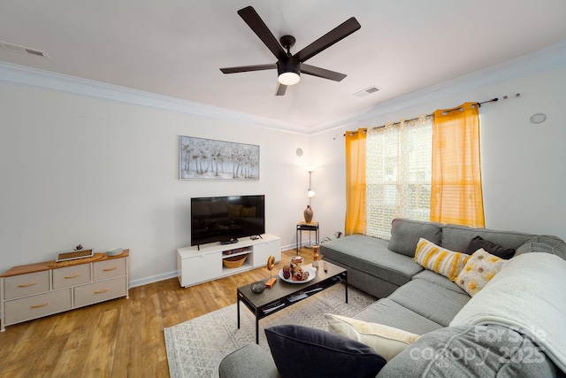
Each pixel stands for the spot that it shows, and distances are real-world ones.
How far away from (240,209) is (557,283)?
123 inches

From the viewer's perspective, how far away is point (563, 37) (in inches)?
74.3

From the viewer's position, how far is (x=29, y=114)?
2307 mm

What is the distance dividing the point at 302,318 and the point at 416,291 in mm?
1093

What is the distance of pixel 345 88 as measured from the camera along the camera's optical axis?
276 centimetres

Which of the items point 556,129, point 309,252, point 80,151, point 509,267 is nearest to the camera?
point 509,267

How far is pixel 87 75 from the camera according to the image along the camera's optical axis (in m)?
2.41

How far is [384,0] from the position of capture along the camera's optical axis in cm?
147

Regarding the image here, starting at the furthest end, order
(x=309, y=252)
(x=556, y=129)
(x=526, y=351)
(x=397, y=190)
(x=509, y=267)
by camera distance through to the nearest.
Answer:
(x=309, y=252)
(x=397, y=190)
(x=556, y=129)
(x=509, y=267)
(x=526, y=351)

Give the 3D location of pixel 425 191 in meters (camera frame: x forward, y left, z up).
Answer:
(2.91, -1.98, -0.04)

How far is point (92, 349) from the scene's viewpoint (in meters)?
1.75

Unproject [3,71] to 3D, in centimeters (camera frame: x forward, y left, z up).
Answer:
(220, 293, 123)

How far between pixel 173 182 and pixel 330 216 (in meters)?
2.89

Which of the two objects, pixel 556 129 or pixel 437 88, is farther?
pixel 437 88

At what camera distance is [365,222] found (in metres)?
3.54

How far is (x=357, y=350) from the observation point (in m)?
0.68

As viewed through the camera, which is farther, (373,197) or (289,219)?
(289,219)

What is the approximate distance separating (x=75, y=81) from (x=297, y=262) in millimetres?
3293

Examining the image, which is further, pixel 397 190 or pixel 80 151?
pixel 397 190

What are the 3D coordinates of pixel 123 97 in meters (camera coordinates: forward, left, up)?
(2.73, 2.08, 1.19)

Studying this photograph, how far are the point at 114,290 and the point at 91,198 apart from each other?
1.14 meters

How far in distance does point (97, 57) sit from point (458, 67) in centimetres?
379

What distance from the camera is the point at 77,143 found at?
2504mm
